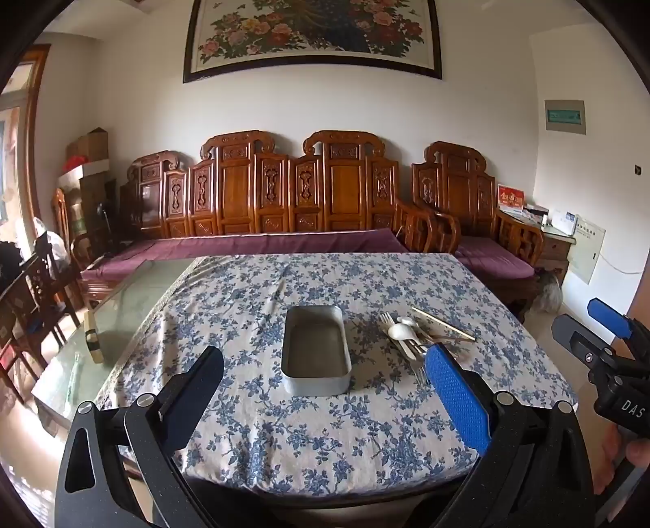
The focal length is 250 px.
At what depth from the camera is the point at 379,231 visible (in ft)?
5.034

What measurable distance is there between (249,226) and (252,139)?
1.885 ft

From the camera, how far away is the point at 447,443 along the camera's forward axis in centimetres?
30.5

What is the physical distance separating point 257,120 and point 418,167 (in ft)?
3.647

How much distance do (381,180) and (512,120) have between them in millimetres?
1361

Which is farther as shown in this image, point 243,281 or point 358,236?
point 358,236

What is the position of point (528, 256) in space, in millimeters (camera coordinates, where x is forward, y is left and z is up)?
(1193, -1296, 124)

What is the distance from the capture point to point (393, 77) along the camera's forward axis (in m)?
1.240

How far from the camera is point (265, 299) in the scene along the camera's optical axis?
27.11 inches

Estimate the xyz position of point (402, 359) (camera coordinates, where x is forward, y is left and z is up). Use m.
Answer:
(0.489, -0.164, -0.174)

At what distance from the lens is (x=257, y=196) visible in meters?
1.505

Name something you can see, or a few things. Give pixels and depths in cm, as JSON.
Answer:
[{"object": "metal tin", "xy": [317, 351], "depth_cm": 51.1}]

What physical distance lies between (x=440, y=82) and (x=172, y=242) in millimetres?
2189

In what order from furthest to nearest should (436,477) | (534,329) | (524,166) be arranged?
(524,166) → (534,329) → (436,477)

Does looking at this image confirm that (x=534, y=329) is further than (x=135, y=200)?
No

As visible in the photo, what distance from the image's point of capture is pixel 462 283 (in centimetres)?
76.5

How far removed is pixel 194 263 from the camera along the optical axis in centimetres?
89.3

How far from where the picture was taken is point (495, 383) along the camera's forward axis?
0.397 metres
